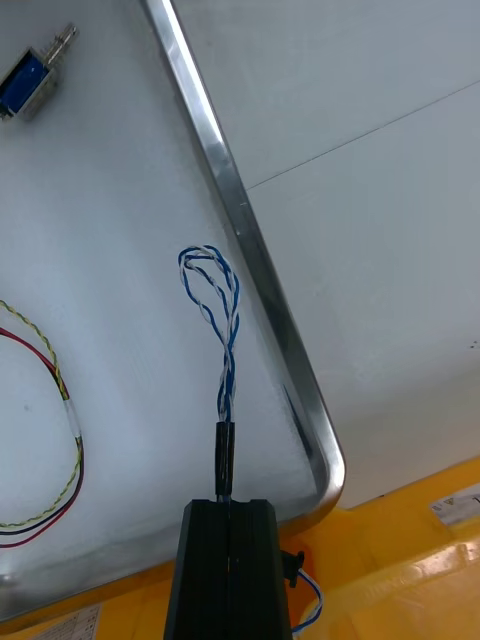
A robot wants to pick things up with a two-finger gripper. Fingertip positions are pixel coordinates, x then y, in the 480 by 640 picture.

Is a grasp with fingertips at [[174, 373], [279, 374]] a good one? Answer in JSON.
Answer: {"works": false, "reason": "slips"}

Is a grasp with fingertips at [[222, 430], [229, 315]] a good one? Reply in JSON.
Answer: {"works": true}

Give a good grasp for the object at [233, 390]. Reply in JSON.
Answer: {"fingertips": [[219, 422], [235, 323]]}

